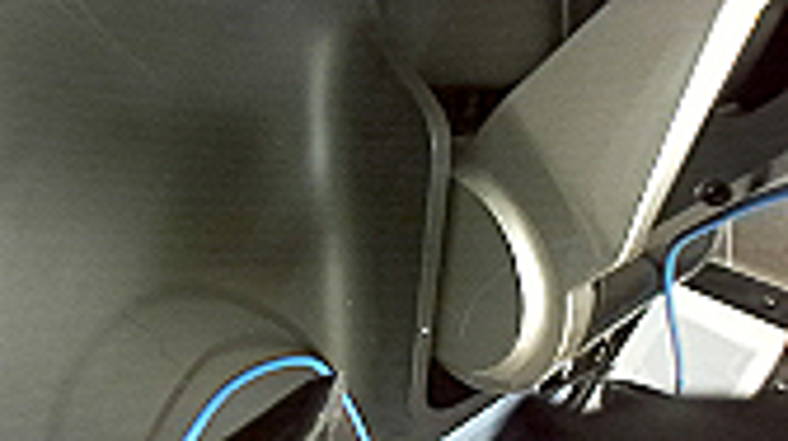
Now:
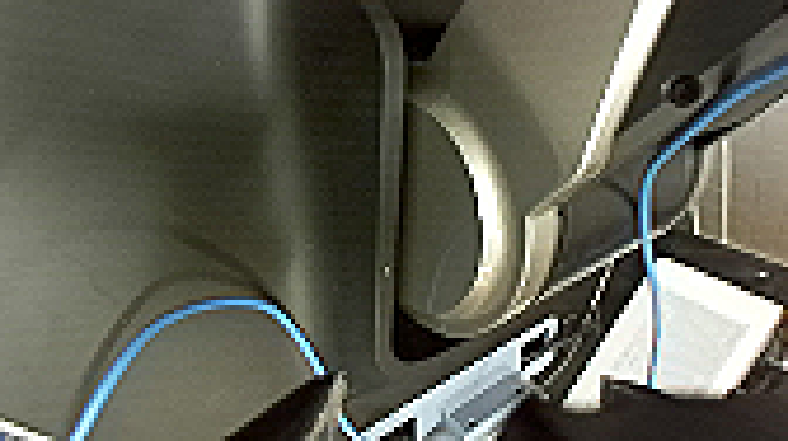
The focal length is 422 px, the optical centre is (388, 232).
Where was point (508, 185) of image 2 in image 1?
[551, 261]
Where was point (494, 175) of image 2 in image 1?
[535, 252]
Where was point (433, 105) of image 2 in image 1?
[475, 181]
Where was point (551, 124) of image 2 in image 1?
[591, 212]
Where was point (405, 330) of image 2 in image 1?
[440, 382]
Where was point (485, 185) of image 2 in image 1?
[527, 260]
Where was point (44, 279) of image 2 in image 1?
[118, 347]
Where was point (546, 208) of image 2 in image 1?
[585, 286]
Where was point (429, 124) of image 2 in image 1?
[472, 200]
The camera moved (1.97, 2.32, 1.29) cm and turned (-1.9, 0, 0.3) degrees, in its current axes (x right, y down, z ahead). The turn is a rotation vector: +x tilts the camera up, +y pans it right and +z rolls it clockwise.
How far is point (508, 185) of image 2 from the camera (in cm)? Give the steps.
Match in image 1: (551, 261)
Lens distortion: small
With the camera's turn undone = (551, 261) rotated by (1.9, 0, -0.3) degrees = (551, 246)
Shift in y = 246 - 185 = 61 px
Pixels from centre = 246 - 232 = 14 px
Depth = (focal length * move down - pixels from centre * move ahead) / shift = (422 * 2.32 - 14 * 1.29) / 61 = (979.04 - 18.06) / 61 = 960.98 / 61 = 15.8 cm
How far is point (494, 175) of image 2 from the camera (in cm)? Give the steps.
Match in image 1: (535, 252)
Lens distortion: small
With the camera's turn undone = (535, 252) rotated by (1.9, 0, -0.3) degrees = (535, 237)
Shift in y = 237 - 175 = 62 px
Pixels from centre = 237 - 232 = 5 px
Depth = (focal length * move down - pixels from centre * move ahead) / shift = (422 * 2.32 - 5 * 1.29) / 62 = (979.04 - 6.45) / 62 = 972.59 / 62 = 15.7 cm
